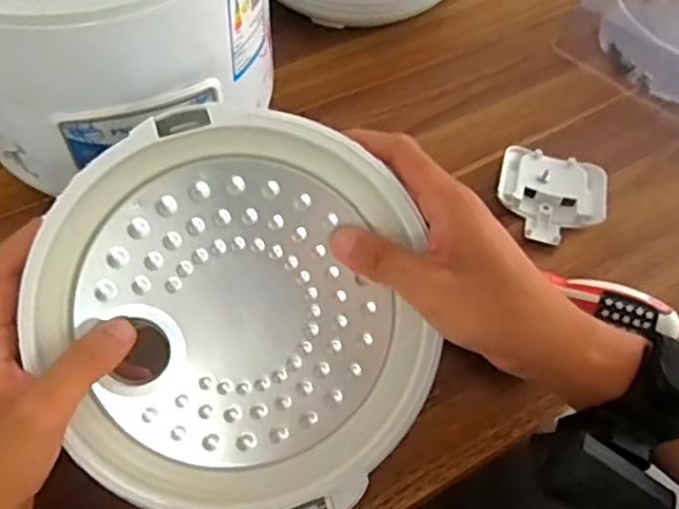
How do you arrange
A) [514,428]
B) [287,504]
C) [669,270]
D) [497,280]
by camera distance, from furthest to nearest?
[669,270] → [514,428] → [287,504] → [497,280]

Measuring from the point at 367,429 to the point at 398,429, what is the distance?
0.017 meters

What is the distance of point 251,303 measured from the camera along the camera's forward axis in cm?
32.7

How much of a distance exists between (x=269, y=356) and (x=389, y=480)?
0.102 metres

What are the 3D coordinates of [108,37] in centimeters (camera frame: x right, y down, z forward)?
(-11.7, -11.0, 32.7)

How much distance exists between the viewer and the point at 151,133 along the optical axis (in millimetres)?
296

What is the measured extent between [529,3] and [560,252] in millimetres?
284

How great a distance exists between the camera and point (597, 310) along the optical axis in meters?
0.391

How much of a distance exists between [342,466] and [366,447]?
1.6 cm

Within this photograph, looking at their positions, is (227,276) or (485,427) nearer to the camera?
(227,276)

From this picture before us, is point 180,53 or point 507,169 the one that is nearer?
point 180,53

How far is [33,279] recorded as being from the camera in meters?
0.292

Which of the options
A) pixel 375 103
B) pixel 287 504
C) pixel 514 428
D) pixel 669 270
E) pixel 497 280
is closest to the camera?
pixel 497 280

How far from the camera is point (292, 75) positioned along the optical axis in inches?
20.90

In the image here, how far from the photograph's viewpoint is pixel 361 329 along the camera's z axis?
33.5 cm

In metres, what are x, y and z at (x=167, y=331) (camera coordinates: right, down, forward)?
(-0.086, 0.039, 0.320)

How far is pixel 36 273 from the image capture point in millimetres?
292

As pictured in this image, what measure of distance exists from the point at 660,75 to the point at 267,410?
431 millimetres

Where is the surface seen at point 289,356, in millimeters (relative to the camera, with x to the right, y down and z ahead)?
(-26, 53, 335)

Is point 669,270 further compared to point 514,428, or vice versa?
point 669,270

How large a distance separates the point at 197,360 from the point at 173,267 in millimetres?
50

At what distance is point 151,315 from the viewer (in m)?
0.317

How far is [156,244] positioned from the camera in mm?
313
